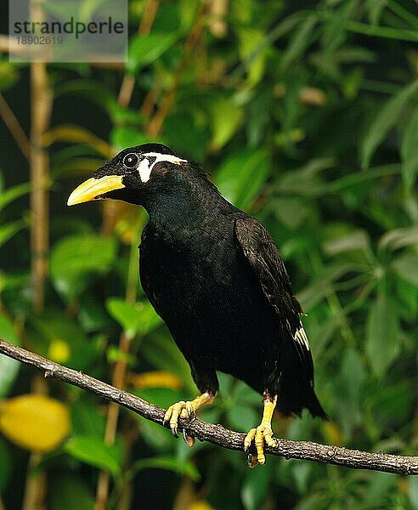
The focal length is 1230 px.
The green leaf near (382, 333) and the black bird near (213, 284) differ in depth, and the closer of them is the black bird.
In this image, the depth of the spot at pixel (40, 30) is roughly 62.8 inches.
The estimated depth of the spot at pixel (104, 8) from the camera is 61.3 inches.
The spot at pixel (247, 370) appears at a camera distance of 36.8 inches.
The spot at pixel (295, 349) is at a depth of 37.1 inches.
